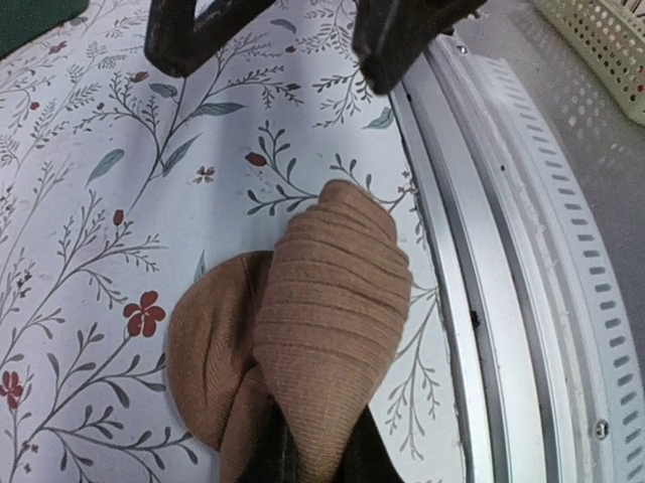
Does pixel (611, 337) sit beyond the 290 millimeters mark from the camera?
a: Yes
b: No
b
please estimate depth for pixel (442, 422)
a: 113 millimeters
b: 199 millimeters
a
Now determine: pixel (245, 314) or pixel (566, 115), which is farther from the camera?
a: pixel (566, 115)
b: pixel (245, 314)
a
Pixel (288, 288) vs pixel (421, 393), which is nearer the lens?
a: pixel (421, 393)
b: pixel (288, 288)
b
